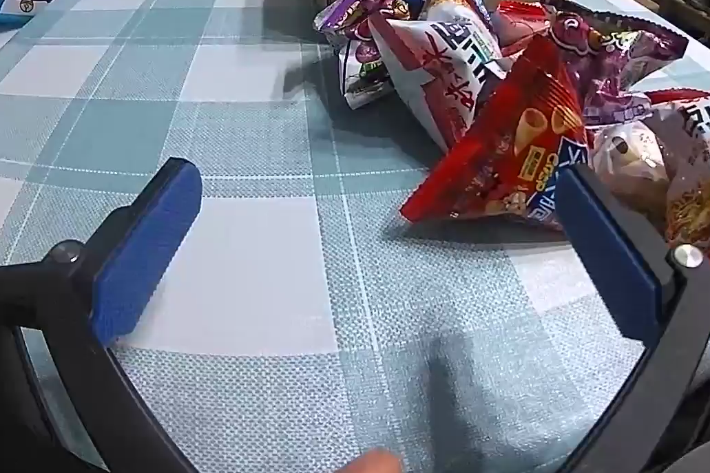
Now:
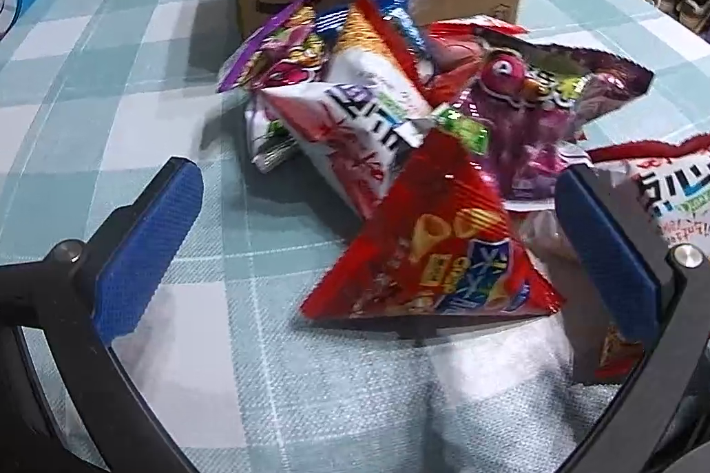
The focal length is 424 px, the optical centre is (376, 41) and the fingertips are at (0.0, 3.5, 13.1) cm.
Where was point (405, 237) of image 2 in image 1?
[509, 130]
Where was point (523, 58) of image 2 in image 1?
[584, 20]
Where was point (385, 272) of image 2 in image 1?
[489, 164]
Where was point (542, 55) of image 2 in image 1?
[598, 23]
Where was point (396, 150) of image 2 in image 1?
[484, 82]
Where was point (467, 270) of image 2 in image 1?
[556, 167]
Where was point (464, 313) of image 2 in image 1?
[546, 219]
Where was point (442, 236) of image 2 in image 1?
[541, 128]
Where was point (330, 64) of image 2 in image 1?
[425, 13]
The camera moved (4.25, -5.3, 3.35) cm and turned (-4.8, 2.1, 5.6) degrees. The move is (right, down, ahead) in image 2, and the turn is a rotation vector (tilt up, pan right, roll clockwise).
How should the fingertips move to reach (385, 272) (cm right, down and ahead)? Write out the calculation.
In image 1: (489, 164)
Lens distortion: too large to triangulate
Estimated depth ≈ 14.1 cm
Right of the camera ≈ 0.3 cm
Down from the camera ≈ 8.6 cm
From the fingertips = (right, down, depth) − fingertips = (0.3, 8.6, 14.1) − (0.0, 3.5, 13.1) = (0.3, 5.1, 1.0) cm
Between the fingers? no
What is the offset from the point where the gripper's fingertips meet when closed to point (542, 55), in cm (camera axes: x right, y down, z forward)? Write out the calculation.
In image 1: (598, 23)
Lens distortion: too large to triangulate
Estimated depth ≈ 19.1 cm
Right of the camera ≈ 7.9 cm
Down from the camera ≈ 0.7 cm
From the fingertips = (right, down, depth) − fingertips = (7.9, 0.7, 19.1) − (0.0, 3.5, 13.1) = (7.9, -2.8, 6.0) cm
Between the fingers? no
